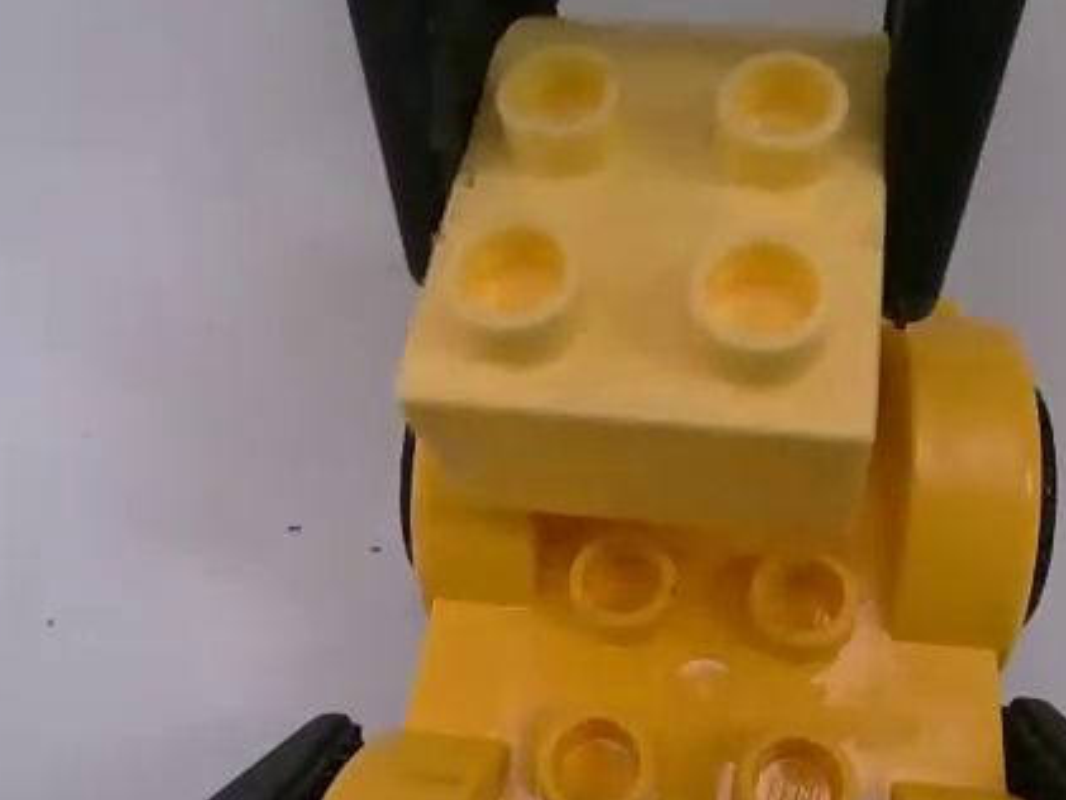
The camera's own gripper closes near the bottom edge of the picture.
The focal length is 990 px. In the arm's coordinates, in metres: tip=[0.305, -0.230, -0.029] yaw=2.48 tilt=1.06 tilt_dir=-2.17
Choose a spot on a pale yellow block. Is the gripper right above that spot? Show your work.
Pale yellow block: pixel (644, 335)
Where the gripper would land: (675, 765)
Offset right in the image ≈ 0.003 m
Offset up in the image ≈ 0.017 m
Image right, in the arm's axes = (cos(yaw), sin(yaw)) = (cos(2.48), sin(2.48)) = (-0.789, 0.614)
Image up, in the arm's axes = (-sin(yaw), cos(yaw)) = (-0.614, -0.789)
Move = offset right × image right + offset up × image up = 0.003 × (-0.789, 0.614) + 0.017 × (-0.614, -0.789) = (-0.013, -0.012) m
Target = tip + move = (0.305, -0.230) + (-0.013, -0.012) = (0.292, -0.242) m
Distance to move = √((-0.013)² + (-0.012)²) = 0.018 m
Lined up (within 0.02 m)? 0.018 < 0.02, so yes
